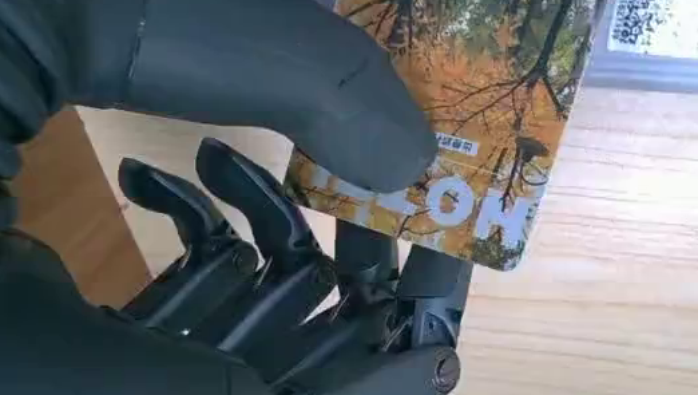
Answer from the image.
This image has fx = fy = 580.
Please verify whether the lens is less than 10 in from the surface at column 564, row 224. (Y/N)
Y
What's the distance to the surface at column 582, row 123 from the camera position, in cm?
~18.5 cm
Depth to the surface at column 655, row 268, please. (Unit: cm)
~20.1 cm
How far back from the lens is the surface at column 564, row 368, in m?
~0.235 m
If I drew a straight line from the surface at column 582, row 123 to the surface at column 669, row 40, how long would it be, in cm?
~4.7 cm
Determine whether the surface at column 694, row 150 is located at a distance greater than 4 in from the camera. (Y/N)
Y
